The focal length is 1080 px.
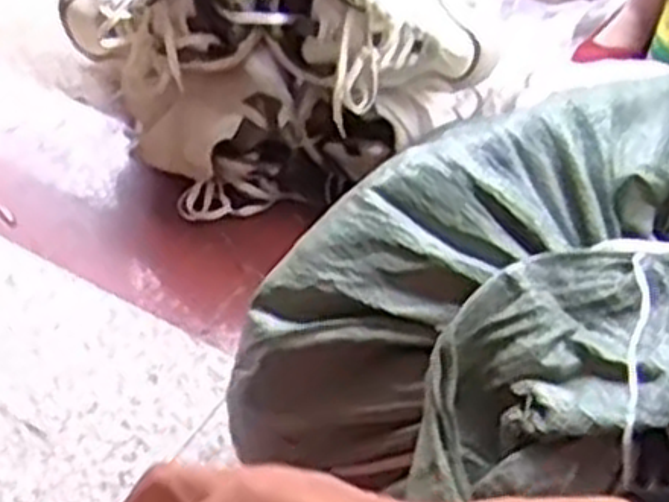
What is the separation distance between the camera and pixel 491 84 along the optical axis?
1.47m

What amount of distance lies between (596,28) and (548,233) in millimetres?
1105

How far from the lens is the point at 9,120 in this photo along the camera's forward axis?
130.6 cm

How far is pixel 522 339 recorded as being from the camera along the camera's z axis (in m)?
0.72

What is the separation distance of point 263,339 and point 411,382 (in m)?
0.12

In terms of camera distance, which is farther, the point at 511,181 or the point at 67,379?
the point at 67,379

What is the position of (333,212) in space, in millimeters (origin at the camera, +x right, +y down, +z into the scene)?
(0, -29, 804)

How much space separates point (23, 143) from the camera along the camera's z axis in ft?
4.20

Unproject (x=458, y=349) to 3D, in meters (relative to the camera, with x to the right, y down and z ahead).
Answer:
(0.083, 0.065, 0.723)

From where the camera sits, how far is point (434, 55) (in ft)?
3.65

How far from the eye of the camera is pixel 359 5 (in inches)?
41.74

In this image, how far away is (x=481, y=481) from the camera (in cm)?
69.2

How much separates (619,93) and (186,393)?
0.49 m

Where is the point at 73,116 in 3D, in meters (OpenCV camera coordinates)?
(-0.318, -0.165, 1.316)

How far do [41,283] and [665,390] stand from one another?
690 mm

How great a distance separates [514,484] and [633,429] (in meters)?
0.08

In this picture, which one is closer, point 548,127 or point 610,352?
point 610,352

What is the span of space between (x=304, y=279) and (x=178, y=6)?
405 millimetres

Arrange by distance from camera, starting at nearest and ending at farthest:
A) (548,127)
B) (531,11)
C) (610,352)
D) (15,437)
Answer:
(610,352) < (548,127) < (15,437) < (531,11)

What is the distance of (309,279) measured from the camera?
2.601ft

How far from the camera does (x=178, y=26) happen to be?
108.0 centimetres

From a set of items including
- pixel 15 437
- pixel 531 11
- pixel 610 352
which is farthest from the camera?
pixel 531 11
